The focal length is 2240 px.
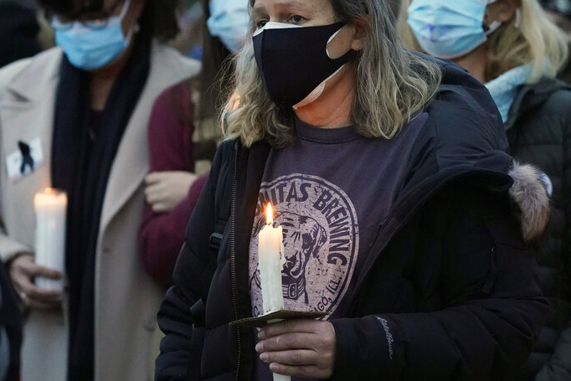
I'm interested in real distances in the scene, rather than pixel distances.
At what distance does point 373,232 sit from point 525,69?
2.41 meters

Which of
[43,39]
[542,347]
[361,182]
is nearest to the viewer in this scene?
[361,182]

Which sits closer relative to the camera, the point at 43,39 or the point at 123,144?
the point at 123,144

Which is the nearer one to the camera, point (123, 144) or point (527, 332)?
point (527, 332)

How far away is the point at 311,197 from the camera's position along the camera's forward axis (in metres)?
5.24

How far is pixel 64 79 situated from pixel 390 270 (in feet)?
13.4

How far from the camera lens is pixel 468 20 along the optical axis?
24.4ft

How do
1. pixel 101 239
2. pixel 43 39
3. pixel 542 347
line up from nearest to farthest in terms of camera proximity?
pixel 542 347
pixel 101 239
pixel 43 39

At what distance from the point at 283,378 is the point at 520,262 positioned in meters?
0.97

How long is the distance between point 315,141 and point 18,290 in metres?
2.89

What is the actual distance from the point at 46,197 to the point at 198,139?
30.1 inches

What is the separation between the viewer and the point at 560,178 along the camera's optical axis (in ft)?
23.1

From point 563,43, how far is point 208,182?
2.51m

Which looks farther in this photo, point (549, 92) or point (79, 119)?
point (79, 119)

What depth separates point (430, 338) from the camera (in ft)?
16.0

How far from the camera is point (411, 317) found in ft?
16.2

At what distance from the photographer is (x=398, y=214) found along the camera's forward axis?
4.96 m

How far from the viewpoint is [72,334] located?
27.8 feet

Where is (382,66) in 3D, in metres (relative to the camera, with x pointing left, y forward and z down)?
(-0.24, 5.48, -0.30)

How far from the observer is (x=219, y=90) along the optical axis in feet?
23.2

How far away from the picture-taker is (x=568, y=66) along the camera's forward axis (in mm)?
10412

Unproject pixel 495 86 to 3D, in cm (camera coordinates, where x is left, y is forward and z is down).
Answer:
(-68, 724, -34)

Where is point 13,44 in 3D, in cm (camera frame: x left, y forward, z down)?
(135, 1115, -73)
